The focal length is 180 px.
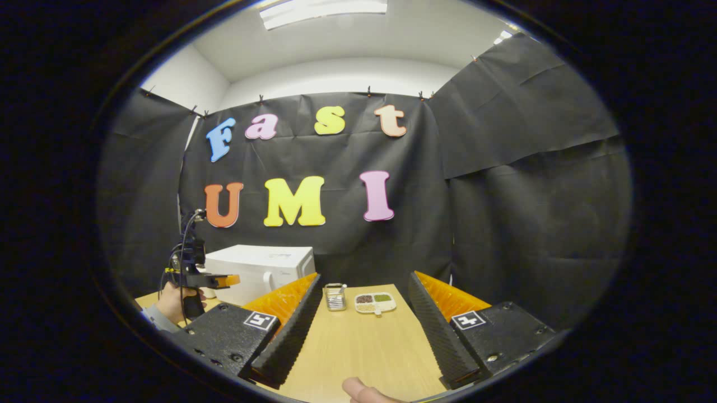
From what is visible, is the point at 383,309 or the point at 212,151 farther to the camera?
the point at 212,151

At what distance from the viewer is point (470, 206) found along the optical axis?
84.4 centimetres

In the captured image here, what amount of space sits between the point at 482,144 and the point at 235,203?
1.445 metres

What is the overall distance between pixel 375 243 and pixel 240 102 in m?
1.654

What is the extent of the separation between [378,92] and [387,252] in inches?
49.51

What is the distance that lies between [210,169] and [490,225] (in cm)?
173.5

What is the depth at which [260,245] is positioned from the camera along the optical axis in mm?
1011

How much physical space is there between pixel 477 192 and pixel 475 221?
172mm

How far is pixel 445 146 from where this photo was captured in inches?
37.58

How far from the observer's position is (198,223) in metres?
0.904

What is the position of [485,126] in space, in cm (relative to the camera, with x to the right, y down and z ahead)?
(64.7, -52.1, 63.5)

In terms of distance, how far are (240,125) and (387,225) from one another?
125.9 centimetres

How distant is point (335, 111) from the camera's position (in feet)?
3.224

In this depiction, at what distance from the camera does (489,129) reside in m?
0.615

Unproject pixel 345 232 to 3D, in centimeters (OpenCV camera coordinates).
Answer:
(-5.2, 8.5, 101.6)

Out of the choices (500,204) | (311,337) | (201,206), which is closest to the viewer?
(311,337)

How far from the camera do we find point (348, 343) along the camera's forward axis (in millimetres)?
451

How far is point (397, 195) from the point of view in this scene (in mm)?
1014

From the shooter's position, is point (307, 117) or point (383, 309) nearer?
point (383, 309)

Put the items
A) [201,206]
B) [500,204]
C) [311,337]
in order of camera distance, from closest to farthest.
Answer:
[311,337]
[500,204]
[201,206]

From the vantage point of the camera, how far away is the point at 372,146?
0.995 m

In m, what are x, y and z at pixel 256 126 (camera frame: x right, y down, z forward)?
(-0.652, -0.695, 0.959)

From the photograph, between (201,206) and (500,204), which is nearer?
(500,204)
